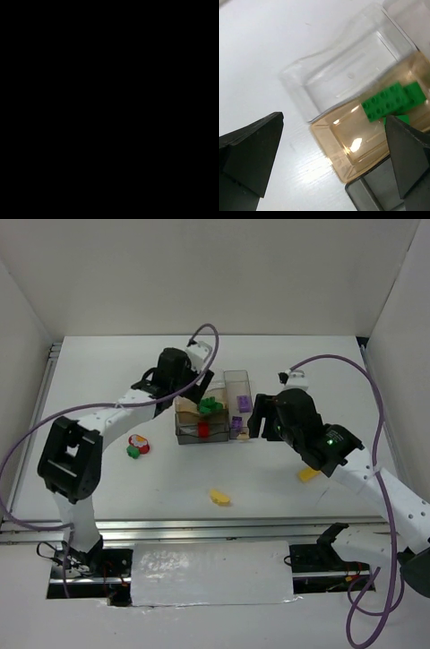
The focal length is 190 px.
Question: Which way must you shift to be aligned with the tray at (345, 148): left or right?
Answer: right

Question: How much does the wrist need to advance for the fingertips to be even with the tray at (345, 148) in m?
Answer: 0.042

